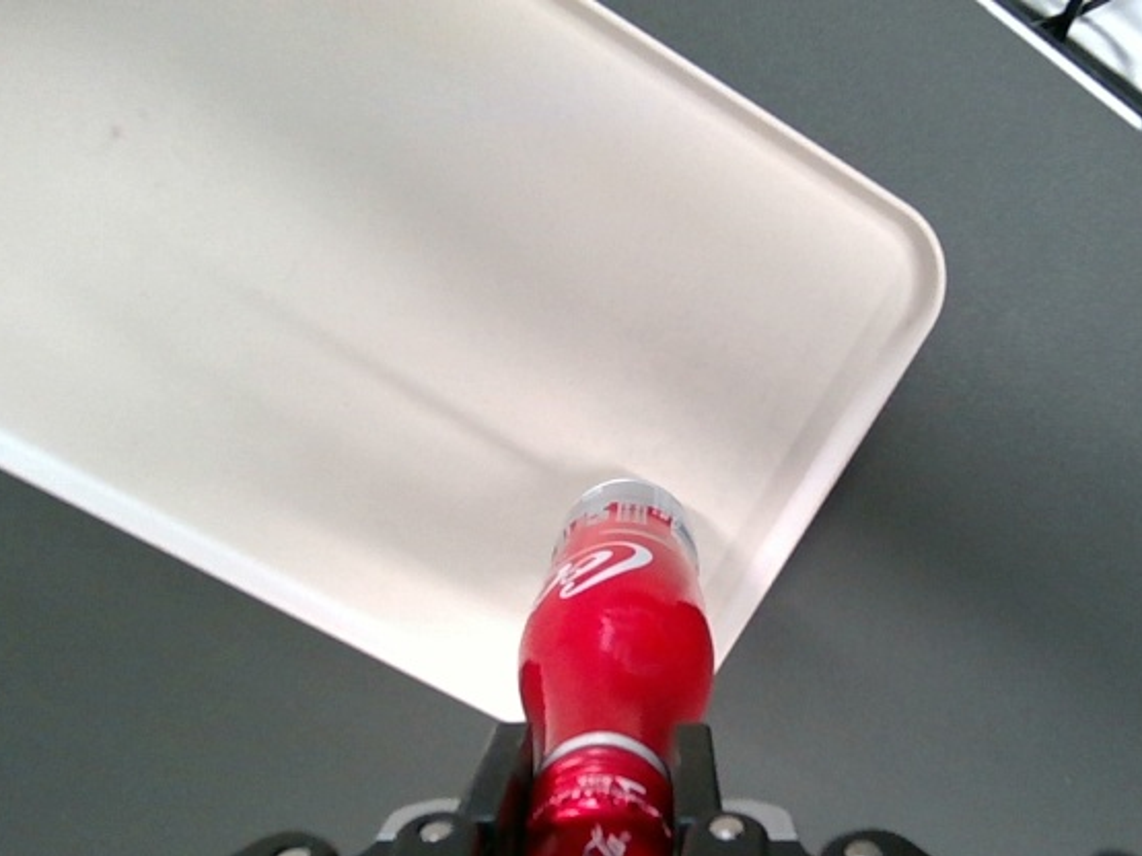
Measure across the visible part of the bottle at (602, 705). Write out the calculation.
Physical size ≈ 4.1 cm
Edges: (523, 705), (704, 705)
Apparent size = 704 − 523 = 181 px
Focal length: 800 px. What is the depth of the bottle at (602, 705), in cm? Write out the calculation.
Depth = focal length × physical size ÷ apparent size = 800 × 4.1 ÷ 181 = 18.1 cm
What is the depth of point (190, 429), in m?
0.311
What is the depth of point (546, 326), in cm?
31.3
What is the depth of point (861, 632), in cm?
34.7
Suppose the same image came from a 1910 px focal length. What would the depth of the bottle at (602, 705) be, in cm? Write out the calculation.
Depth = focal length × physical size ÷ apparent size = 1910 × 4.1 ÷ 181 = 43.3 cm
